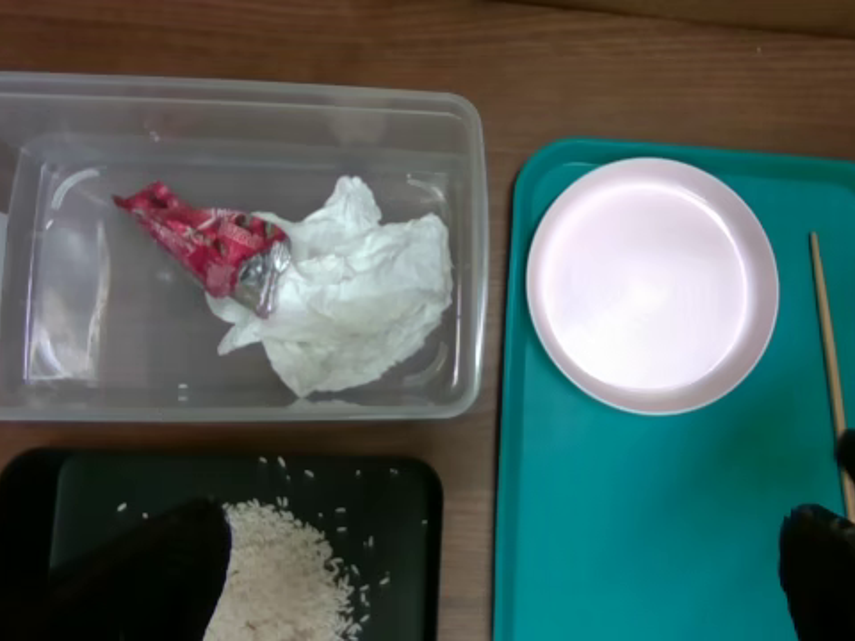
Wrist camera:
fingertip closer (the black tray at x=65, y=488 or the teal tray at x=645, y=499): the teal tray
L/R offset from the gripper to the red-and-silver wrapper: 6.9 inches left
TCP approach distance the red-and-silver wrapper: 10.7 inches
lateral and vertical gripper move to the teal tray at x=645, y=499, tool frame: 3.9 inches right, then 9.0 inches down
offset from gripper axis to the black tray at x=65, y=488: 11.7 inches left, then 7.8 inches down
